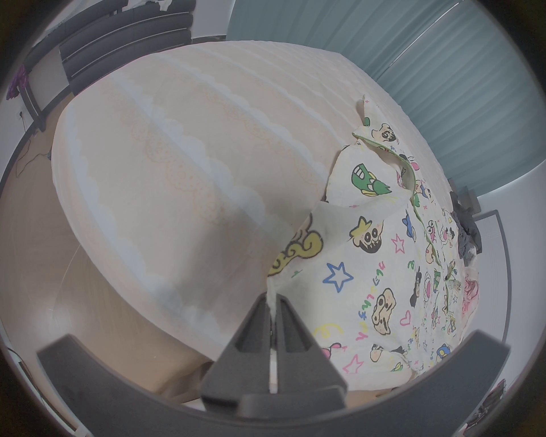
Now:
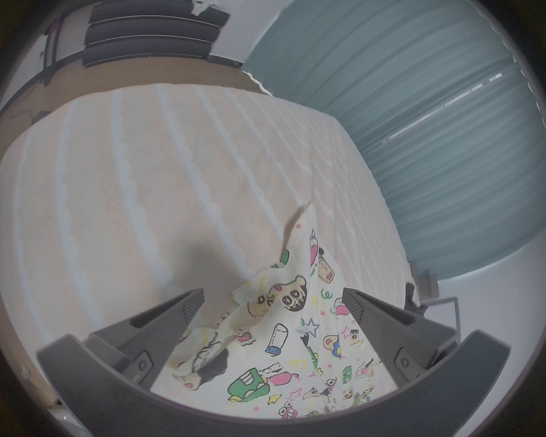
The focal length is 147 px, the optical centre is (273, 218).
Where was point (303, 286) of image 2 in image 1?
[388, 128]
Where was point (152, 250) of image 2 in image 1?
[300, 103]
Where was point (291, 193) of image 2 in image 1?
[347, 93]
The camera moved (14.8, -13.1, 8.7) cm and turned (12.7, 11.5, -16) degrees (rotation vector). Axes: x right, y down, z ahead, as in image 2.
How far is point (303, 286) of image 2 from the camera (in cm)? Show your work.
In image 1: (388, 128)
Lens distortion: too large to triangulate
Estimated depth ≈ 16.4 cm
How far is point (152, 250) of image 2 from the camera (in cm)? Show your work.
In image 1: (300, 103)
Lens distortion: too large to triangulate
Estimated depth ≈ 11.2 cm
